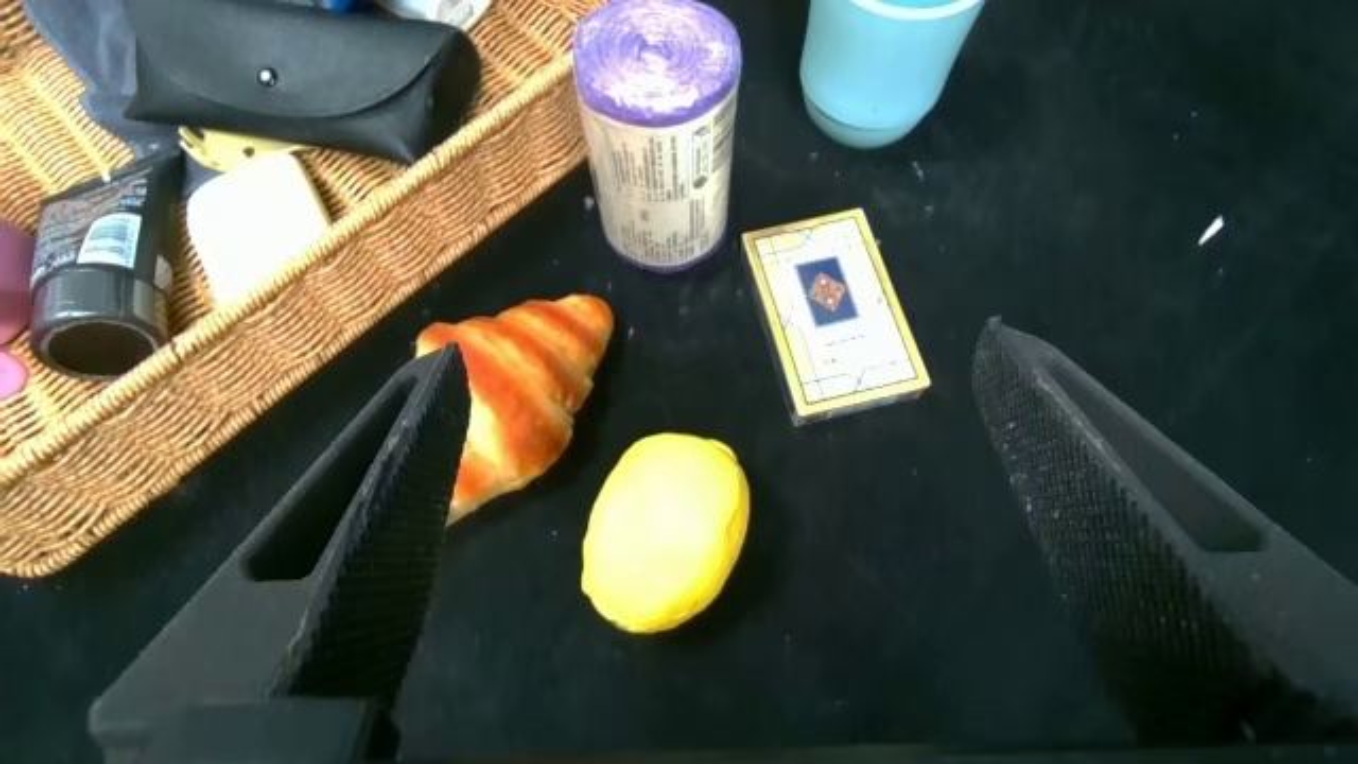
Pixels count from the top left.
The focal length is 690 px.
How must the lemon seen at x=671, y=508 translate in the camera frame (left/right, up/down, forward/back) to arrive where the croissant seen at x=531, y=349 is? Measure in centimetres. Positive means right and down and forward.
-6.0, -6.0, 4.3
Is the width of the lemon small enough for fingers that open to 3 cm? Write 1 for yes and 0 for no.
0
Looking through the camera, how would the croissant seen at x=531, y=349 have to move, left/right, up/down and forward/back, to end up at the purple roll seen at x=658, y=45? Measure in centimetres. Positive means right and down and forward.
5.5, -11.0, -4.3
